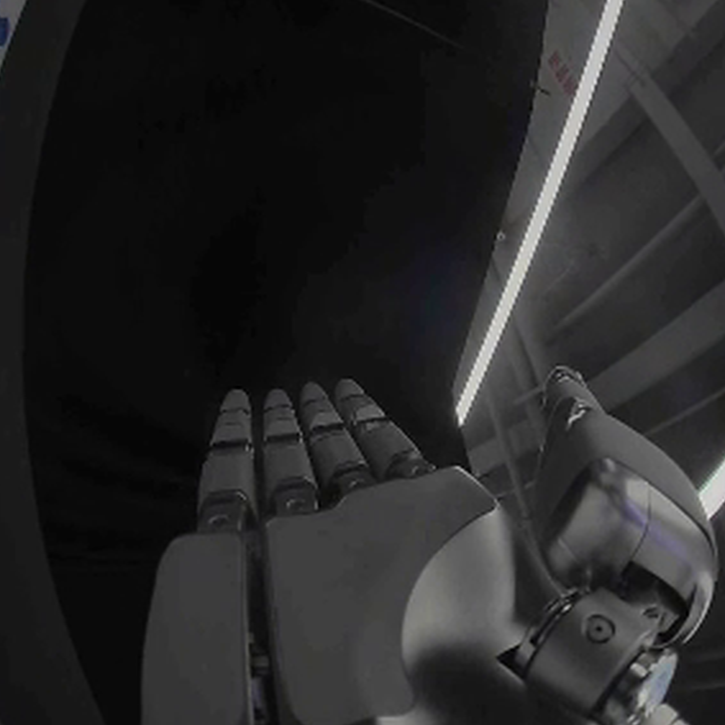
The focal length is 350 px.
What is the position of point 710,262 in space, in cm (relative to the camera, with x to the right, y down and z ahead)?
(197.3, -36.1, 125.9)

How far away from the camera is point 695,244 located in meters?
1.325

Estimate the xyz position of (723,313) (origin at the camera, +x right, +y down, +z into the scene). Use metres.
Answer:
(2.011, -0.106, 1.230)

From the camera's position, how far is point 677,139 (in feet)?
4.170

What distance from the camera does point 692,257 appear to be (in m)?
1.357

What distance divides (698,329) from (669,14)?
5.523ft

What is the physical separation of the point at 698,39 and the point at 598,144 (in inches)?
35.81

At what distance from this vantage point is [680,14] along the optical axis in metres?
1.006

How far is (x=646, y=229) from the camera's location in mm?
1575

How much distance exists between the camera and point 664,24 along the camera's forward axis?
113.1cm

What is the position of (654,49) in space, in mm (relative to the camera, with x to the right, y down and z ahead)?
(1836, -1561, 1253)

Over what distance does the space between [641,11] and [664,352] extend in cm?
188.0

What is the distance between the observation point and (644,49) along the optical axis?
1.313m

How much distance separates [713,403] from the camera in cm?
134.8

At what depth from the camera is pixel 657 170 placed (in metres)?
1.460
